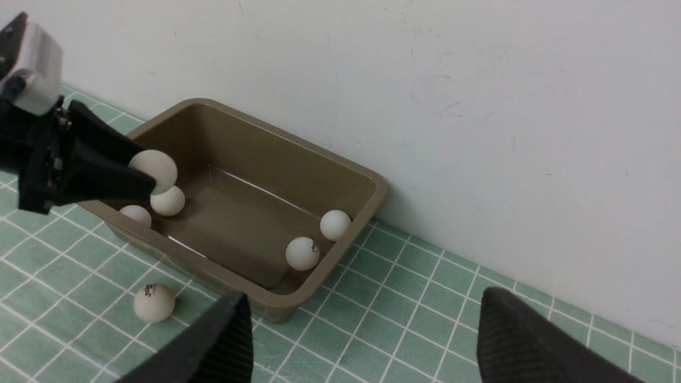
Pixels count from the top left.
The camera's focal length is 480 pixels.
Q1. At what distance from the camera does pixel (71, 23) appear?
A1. 27.4 in.

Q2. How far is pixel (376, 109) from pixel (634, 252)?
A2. 12.5 in.

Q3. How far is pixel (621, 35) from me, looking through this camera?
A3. 15.7 in.

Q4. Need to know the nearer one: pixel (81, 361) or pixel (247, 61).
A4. Pixel (81, 361).

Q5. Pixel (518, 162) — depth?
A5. 20.2 in.

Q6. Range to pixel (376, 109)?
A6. 21.7 in.

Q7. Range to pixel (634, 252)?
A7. 20.4 in.

